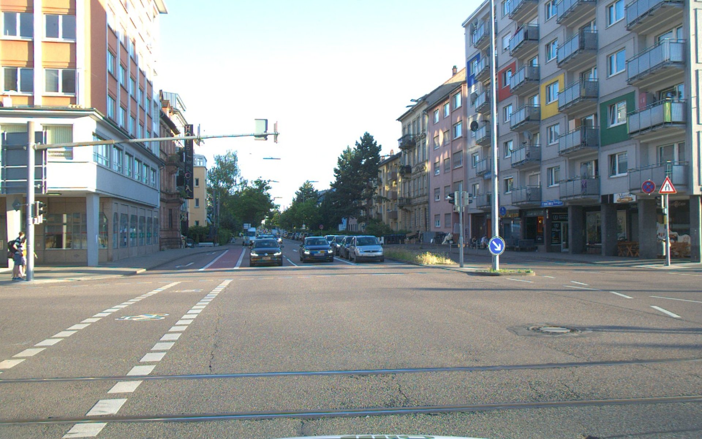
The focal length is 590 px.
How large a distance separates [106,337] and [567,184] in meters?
34.2

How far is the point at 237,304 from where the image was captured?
11.2 m

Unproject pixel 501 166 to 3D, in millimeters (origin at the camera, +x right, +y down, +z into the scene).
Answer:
(12107, -3913, 49345)

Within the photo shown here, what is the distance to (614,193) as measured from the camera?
33991mm

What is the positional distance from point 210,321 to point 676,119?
26.9 metres

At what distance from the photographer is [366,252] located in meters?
33.0

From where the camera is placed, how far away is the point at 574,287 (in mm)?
13750

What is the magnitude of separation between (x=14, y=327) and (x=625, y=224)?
119 ft

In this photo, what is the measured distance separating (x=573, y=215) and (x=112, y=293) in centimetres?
3258

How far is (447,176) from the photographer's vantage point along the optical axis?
61948 mm

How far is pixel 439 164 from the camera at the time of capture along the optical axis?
218ft

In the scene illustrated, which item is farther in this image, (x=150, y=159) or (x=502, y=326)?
(x=150, y=159)

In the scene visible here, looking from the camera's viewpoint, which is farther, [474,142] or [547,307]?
[474,142]

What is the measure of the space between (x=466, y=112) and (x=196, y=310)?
49.7 m

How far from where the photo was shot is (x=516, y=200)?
44.5m

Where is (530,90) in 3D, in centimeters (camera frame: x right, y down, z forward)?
(1328, -911, 4510)

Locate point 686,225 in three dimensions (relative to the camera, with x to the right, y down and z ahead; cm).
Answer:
(1595, 43, 2856)

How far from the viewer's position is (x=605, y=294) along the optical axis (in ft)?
40.4

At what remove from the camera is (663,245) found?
34.5 meters

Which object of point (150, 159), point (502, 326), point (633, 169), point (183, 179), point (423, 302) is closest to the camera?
point (502, 326)

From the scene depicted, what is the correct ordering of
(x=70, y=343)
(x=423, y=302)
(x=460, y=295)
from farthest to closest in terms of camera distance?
(x=460, y=295) > (x=423, y=302) > (x=70, y=343)

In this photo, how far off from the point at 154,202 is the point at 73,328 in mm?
47405

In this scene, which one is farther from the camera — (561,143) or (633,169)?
(561,143)
